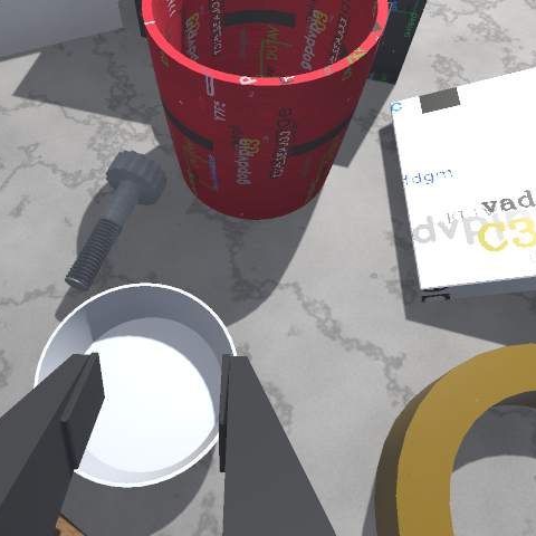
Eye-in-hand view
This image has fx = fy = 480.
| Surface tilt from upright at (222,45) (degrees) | 4 |
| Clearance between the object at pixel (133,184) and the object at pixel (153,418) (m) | 0.01 |
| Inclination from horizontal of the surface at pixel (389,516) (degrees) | 90 |
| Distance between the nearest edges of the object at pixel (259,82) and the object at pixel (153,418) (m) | 0.05 |
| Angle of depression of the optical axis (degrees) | 62 |
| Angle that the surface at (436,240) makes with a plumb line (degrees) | 69 |
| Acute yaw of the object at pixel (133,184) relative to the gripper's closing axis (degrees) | 70 |
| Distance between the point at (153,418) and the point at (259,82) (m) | 0.12 |
